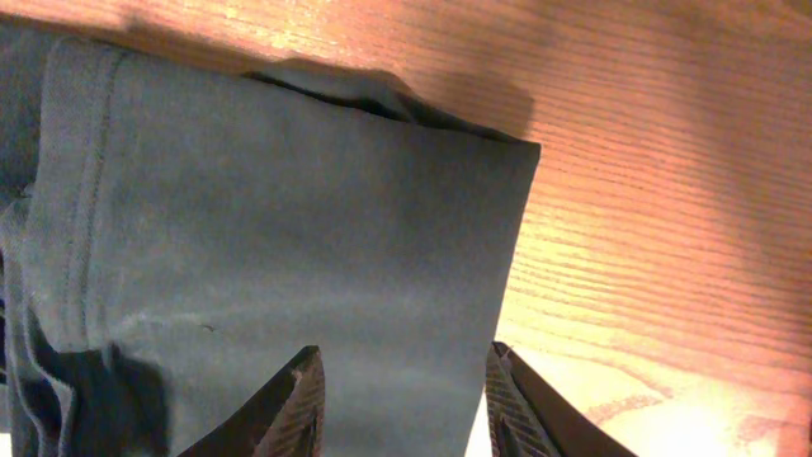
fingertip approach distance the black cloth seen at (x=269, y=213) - 9.8 cm.
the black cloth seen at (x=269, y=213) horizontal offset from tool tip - Left by 6.0 cm.
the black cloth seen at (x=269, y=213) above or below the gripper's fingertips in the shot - Above.
